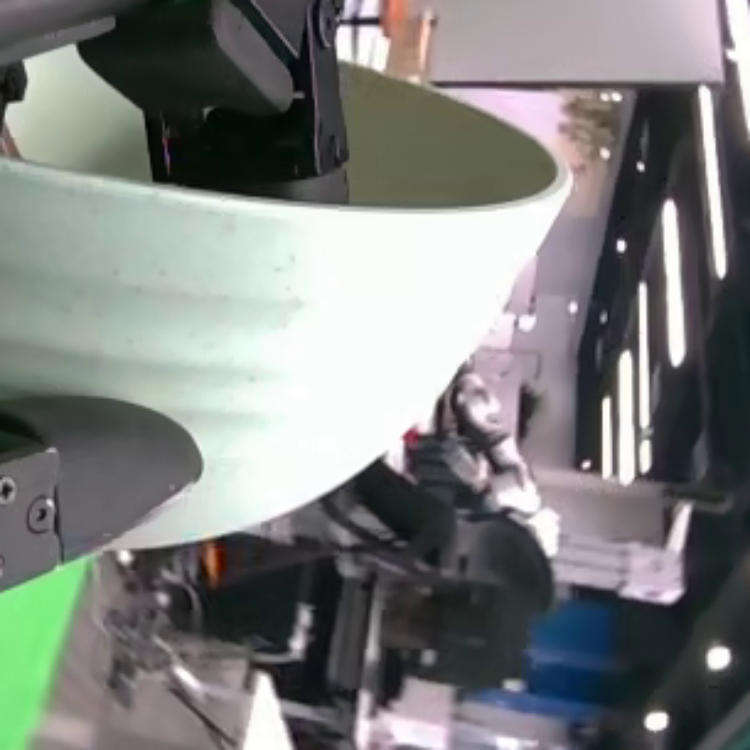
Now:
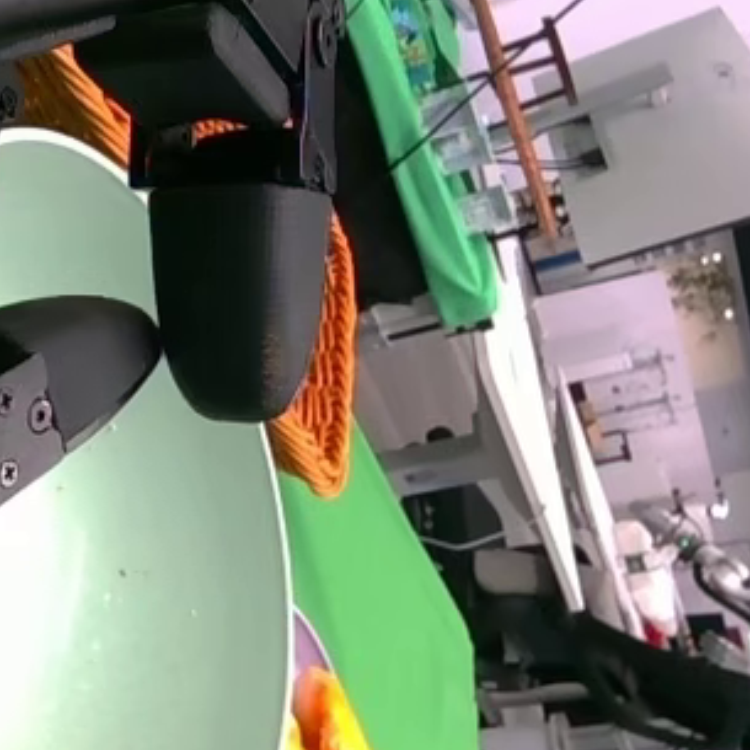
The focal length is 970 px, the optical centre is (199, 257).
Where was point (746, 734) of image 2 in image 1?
[429, 551]
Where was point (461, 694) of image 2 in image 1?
hidden
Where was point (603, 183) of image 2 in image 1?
out of view
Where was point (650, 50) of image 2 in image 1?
out of view
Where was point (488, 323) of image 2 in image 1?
hidden
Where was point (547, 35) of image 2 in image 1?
out of view
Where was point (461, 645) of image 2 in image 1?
hidden
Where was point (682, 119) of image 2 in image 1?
out of view
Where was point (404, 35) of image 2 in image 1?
out of view
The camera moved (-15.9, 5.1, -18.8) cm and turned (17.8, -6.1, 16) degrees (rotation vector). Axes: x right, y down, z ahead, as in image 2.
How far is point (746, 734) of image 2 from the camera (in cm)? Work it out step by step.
Same point in image 1: (429, 551)
Lens distortion: too large to triangulate
Depth by eye ≈ 180.7 cm
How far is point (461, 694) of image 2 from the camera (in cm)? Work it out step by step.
Same point in image 1: hidden, so can't triangulate
Depth by eye ≈ 84.8 cm
